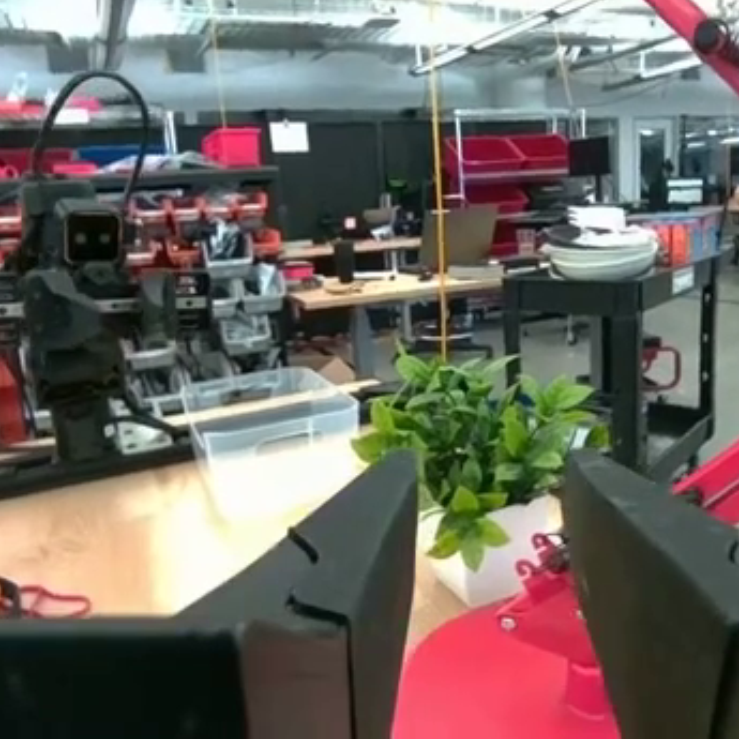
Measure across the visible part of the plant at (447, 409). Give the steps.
Real size ≈ 11.0 cm
Edge pixels: (399, 361), (534, 495)
Size in the image = √((534 - 399)² + (495 - 361)²) = 190 px
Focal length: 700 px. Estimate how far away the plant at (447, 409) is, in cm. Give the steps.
Distance = focal length × real size / size in the image = 700 × 11.0 / 190 = 40.5 cm
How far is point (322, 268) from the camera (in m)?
2.81
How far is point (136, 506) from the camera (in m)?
0.61
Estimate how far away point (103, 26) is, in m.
4.47
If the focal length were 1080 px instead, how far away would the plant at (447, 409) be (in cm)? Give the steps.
Distance = focal length × real size / size in the image = 1080 × 11.0 / 190 = 62.5 cm
